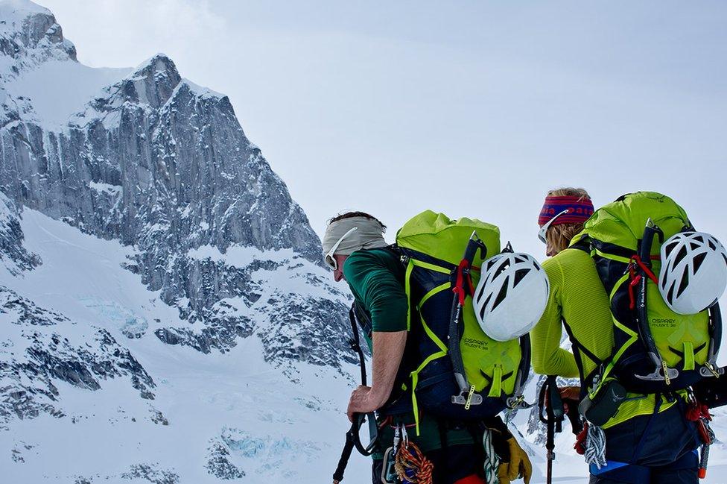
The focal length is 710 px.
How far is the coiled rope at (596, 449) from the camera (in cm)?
411.7
